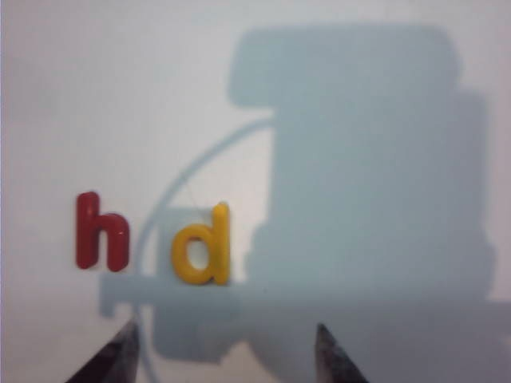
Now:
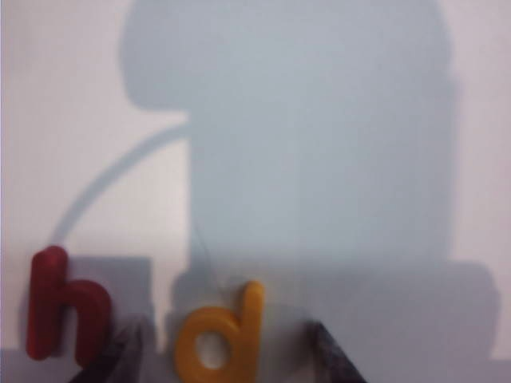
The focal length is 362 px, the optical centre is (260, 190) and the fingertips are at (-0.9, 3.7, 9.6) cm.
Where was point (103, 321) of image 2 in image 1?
[124, 239]
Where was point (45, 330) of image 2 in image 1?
[87, 245]
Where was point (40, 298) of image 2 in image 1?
[83, 224]
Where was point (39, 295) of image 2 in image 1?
[81, 224]
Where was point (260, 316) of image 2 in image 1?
[227, 225]
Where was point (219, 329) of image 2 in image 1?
[198, 234]
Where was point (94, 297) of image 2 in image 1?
[117, 221]
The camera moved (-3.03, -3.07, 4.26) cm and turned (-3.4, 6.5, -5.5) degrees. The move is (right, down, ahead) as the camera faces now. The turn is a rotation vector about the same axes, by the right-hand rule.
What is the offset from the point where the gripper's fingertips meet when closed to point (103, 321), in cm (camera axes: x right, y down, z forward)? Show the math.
Same point in image 1: (124, 239)
Lens distortion: small
Without the rotation = (124, 239) rotated by (3.4, -6.5, 5.5) degrees = (72, 203)
Parallax in y = 203 - 321 = -118 px
Pixels from centre = 203 - 190 = 13 px
Depth = (focal length * move down - pixels from centre * move ahead) / parallax = (362 * (-3.07) - 13 * 4.26) / (-118) = (-1111.34 - 55.38) / (-118) = -1166.72 / (-118) = 9.9 cm
Right of the camera = (x - centre x) * depth / focal length = (103 - 260) * 9.9 / 362 = -4.3 cm
Down from the camera = (y - centre y) * depth / focal length = (321 - 190) * 9.9 / 362 = 3.6 cm
Offset = (right, down, depth) - fingertips = (-4.3, 3.6, 9.9) - (-0.9, 3.7, 9.6) = (-3.4, -0.1, 0.3) cm
Would closing now pinch that exact spot? maybe
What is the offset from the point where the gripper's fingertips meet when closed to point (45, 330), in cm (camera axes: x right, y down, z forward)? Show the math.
Same point in image 1: (87, 245)
Lens distortion: small
Without the rotation = (87, 245) rotated by (3.4, -6.5, 5.5) degrees = (31, 206)
Parallax in y = 206 - 330 = -124 px
Pixels from centre = 206 - 190 = 16 px
Depth = (focal length * move down - pixels from centre * move ahead) / parallax = (362 * (-3.07) - 16 * 4.26) / (-124) = (-1111.34 - 68.16) / (-124) = -1179.5 / (-124) = 9.5 cm
Right of the camera = (x - centre x) * depth / focal length = (45 - 260) * 9.5 / 362 = -5.6 cm
Down from the camera = (y - centre y) * depth / focal length = (330 - 190) * 9.5 / 362 = 3.7 cm
Offset = (right, down, depth) - fingertips = (-5.6, 3.7, 9.5) - (-0.9, 3.7, 9.6) = (-4.7, 0.0, -0.1) cm
Would closing now pinch that exact spot? maybe
